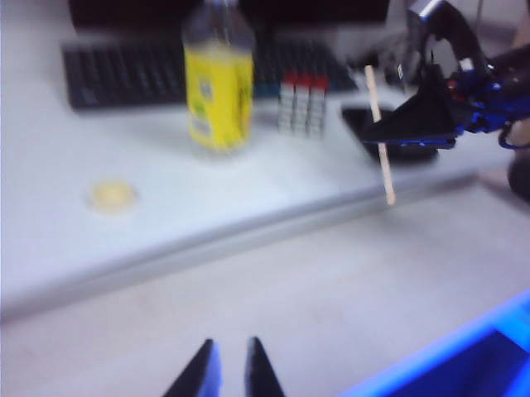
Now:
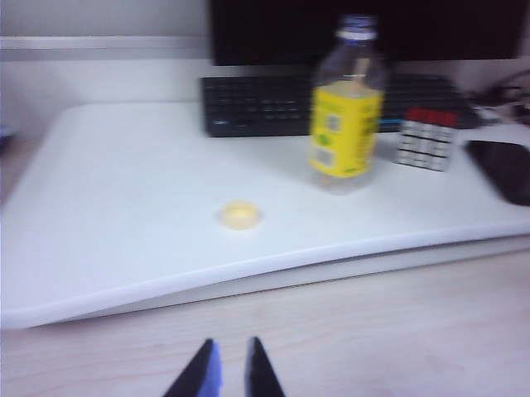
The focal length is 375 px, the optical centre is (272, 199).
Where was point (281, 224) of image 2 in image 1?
[160, 204]
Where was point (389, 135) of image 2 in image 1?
[269, 105]
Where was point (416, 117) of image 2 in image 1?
[292, 84]
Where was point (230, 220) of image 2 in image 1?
[100, 206]
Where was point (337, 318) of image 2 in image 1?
[226, 292]
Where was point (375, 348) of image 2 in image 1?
[263, 314]
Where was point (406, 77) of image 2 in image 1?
[285, 44]
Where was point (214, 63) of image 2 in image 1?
[74, 28]
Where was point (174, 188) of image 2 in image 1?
[32, 174]
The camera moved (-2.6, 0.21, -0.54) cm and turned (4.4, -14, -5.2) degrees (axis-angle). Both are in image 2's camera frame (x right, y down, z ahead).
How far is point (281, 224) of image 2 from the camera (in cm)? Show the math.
Match in image 1: (160, 204)
Lens distortion: small
With the camera's turn undone = (160, 204) rotated by (-4.4, 14, 5.2) degrees = (253, 226)
Disparity in x = 253 - 281 = -28 px
Pixels from centre = 253 - 272 = -19 px
Depth = (focal length * move right - pixels from centre * move ahead) / disparity = (375 * (-2.6) - (-19) * (-0.54)) / (-28) = (-975 - 10.26) / (-28) = -985.26 / (-28) = 35.2 cm
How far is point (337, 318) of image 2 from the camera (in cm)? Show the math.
Match in image 1: (226, 292)
Lens distortion: small
With the camera's turn undone = (226, 292) rotated by (-4.4, 14, 5.2) degrees = (308, 323)
Disparity in x = 308 - 337 = -29 px
Pixels from centre = 308 - 272 = 36 px
Depth = (focal length * move right - pixels from centre * move ahead) / disparity = (375 * (-2.6) - 36 * (-0.54)) / (-29) = (-975 - (-19.44)) / (-29) = -955.56 / (-29) = 33.0 cm
